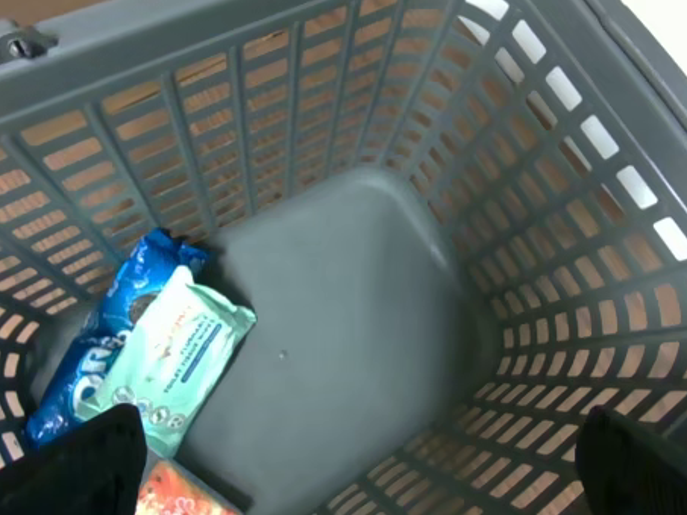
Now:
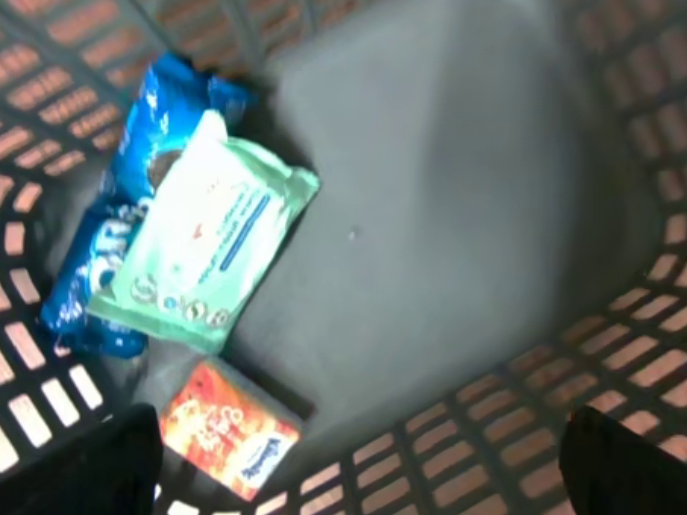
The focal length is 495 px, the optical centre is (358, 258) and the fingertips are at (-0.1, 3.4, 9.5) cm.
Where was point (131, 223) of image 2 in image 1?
[111, 349]
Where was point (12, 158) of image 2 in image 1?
[31, 300]
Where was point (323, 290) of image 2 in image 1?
[259, 398]
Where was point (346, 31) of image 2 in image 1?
[276, 213]
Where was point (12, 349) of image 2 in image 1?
out of view
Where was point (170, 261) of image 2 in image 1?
[144, 374]
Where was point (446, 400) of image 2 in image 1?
[358, 481]
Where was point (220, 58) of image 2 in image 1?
[189, 231]
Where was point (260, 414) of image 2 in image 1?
[208, 503]
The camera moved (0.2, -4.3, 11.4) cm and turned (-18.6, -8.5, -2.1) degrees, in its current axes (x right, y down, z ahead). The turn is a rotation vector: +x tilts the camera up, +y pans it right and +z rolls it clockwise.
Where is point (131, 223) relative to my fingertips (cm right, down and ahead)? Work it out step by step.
Same point in image 1: (111, 349)
Lens distortion: small
Without the rotation = (111, 349) rotated by (18.6, 8.5, 2.1) degrees = (198, 179)
Disparity in x = 198 - 131 = 67 px
Pixels from centre = 198 - 358 = -160 px
Depth = (focal length * move right - pixels from centre * move ahead) / disparity = (495 * 0.2 - (-160) * 11.4) / 67 = (99 - (-1824)) / 67 = 1923 / 67 = 28.7 cm
Right of the camera = (x - centre x) * depth / focal length = (131 - 358) * 28.7 / 495 = -13.2 cm
Down from the camera = (y - centre y) * depth / focal length = (223 - 258) * 28.7 / 495 = -2.0 cm
Offset = (right, down, depth) - fingertips = (-13.2, -2.0, 28.7) - (-0.1, 3.4, 9.5) = (-13.1, -5.4, 19.2) cm
Is that point where the fingertips would close? no
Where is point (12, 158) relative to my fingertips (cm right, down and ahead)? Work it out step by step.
Same point in image 1: (31, 300)
Lens distortion: small
Without the rotation = (31, 300) rotated by (18.6, 8.5, 2.1) degrees = (122, 130)
Disparity in x = 122 - 12 = 110 px
Pixels from centre = 122 - 358 = -236 px
Depth = (focal length * move right - pixels from centre * move ahead) / disparity = (495 * 0.2 - (-236) * 11.4) / 110 = (99 - (-2690.4)) / 110 = 2789.4 / 110 = 25.4 cm
Right of the camera ≈ -18.0 cm
Down from the camera ≈ -5.2 cm
Offset = (right, down, depth) - fingertips = (-18.0, -5.2, 25.4) - (-0.1, 3.4, 9.5) = (-17.9, -8.6, 15.9) cm
Is that point where the fingertips would close? no
